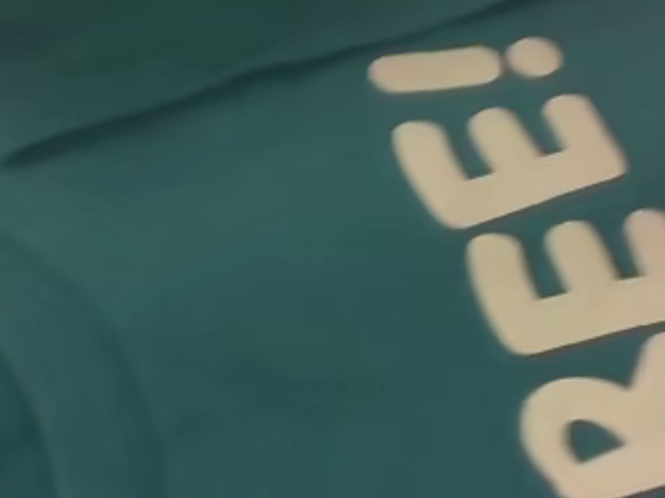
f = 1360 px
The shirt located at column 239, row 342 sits 31.7 cm from the camera.
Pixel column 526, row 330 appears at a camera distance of 32.5 cm.
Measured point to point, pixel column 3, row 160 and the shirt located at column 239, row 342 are 8.1 cm apart.
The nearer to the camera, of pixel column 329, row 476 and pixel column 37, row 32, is pixel column 329, row 476.
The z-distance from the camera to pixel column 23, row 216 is 33.5 cm.
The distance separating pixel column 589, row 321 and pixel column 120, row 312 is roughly 11.2 cm.
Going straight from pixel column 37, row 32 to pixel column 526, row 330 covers 15.4 cm.
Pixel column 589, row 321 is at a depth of 32.8 cm.
